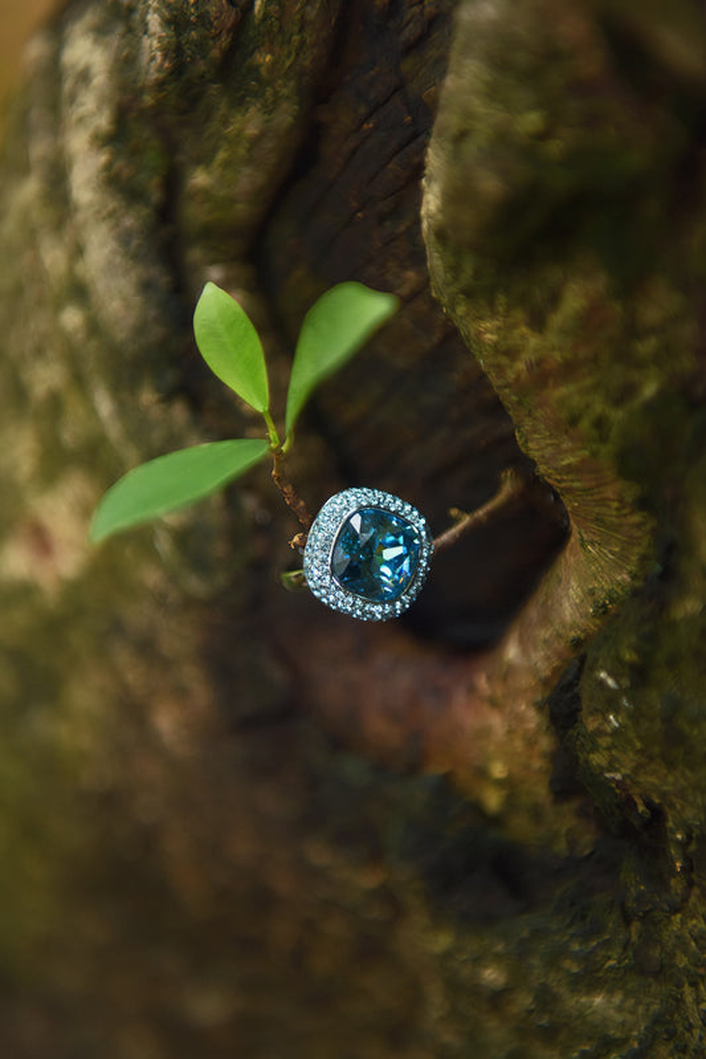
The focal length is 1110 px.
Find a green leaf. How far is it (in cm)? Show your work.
Location: (172, 483)
Opposite edges: (92, 521), (265, 442)
Apparent size = √((265 − 92)² + (521 − 442)²) = 190 px
Actual size ≈ 2.1 cm
Depth = focal length × actual size / apparent size = 1110 × 2.1 / 190 = 12.3 cm
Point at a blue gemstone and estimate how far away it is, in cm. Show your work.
Location: (375, 554)
Opposite edges: (370, 599), (380, 508)
Apparent size = √((380 − 370)² + (599 − 508)²) = 92 px
Actual size ≈ 1.1 cm
Depth = focal length × actual size / apparent size = 1110 × 1.1 / 92 = 13.3 cm
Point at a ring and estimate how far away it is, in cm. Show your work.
Location: (367, 554)
Opposite edges: (360, 619), (374, 489)
Apparent size = √((374 − 360)² + (619 − 489)²) = 131 px
Actual size ≈ 1.6 cm
Depth = focal length × actual size / apparent size = 1110 × 1.6 / 131 = 13.6 cm
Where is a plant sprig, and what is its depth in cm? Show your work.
Location: (251, 383)
Opposite edges: (102, 540), (362, 285)
Apparent size = √((362 − 102)² + (540 − 285)²) = 364 px
Actual size ≈ 3.9 cm
Depth = focal length × actual size / apparent size = 1110 × 3.9 / 364 = 11.9 cm
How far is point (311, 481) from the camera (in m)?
0.164
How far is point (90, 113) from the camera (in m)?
0.157
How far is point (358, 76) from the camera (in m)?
0.137
